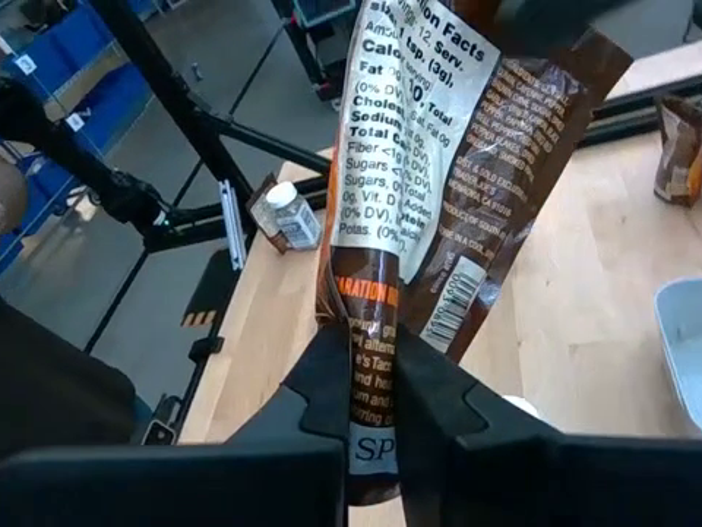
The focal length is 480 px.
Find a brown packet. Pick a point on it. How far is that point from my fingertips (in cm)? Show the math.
Where the fingertips would meet: at (362, 346), depth ≈ 10.9 cm
Brown packet: at (680, 174), depth ≈ 49.0 cm
Ahead = object depth - fingertip depth = 49.0 - 10.9 = 38.1 cm
Right of the fingertips ≈ 37.1 cm
Down from the fingertips ≈ -11.3 cm
Straight-line distance = √(ahead² + right² + down²) = √(38.1² + 37.1² + (-11.3)²) = 54.4 cm
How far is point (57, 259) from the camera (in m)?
3.204
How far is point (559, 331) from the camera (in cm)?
48.1
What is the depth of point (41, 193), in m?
3.421
